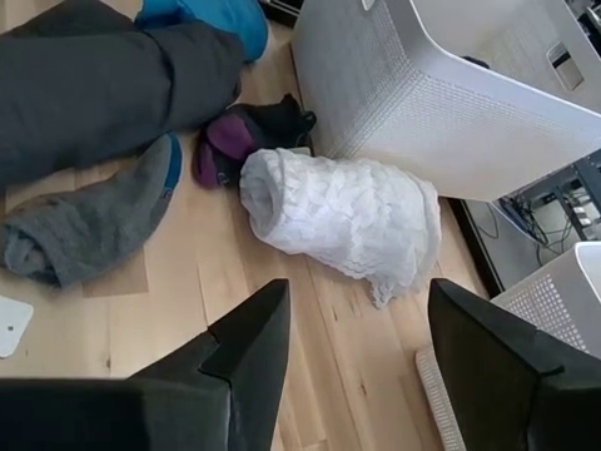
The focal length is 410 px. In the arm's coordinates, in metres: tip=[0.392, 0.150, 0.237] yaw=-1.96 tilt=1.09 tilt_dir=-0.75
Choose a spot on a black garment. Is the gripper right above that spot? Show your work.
Black garment: at (36, 105)
Spot straight below the gripper: (138, 426)
Offset right in the image ≈ -0.124 m
Offset up in the image ≈ 0.166 m
Image right, in the arm's axes = (cos(yaw), sin(yaw)) = (cos(-1.96), sin(-1.96)) = (-0.379, -0.925)
Image up, in the arm's axes = (-sin(yaw), cos(yaw)) = (0.925, -0.379)
Move = offset right × image right + offset up × image up = -0.124 × (-0.379, -0.925) + 0.166 × (0.925, -0.379) = (0.201, 0.052) m
New position = tip + move = (0.392, 0.150) + (0.201, 0.052) = (0.593, 0.202) m
Length of the move = √(0.201² + 0.052²) = 0.208 m
Lined up (within 0.02 m)? 0.208 ≥ 0.02, so no
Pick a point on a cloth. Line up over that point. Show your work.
Cloth: at (346, 212)
Spot straight below the gripper: (138, 426)
Offset right in the image ≈ 0.125 m
Offset up in the image ≈ 0.186 m
Image right, in the arm's axes = (cos(yaw), sin(yaw)) = (cos(-1.96), sin(-1.96)) = (-0.379, -0.925)
Image up, in the arm's axes = (-sin(yaw), cos(yaw)) = (0.925, -0.379)
Move = offset right × image right + offset up × image up = 0.125 × (-0.379, -0.925) + 0.186 × (0.925, -0.379) = (0.125, -0.186) m
New position = tip + move = (0.392, 0.150) + (0.125, -0.186) = (0.517, -0.036) m
Length of the move = √(0.125² + (-0.186)²) = 0.224 m
Already lined up (within 0.02 m)? 0.224 ≥ 0.02, so no
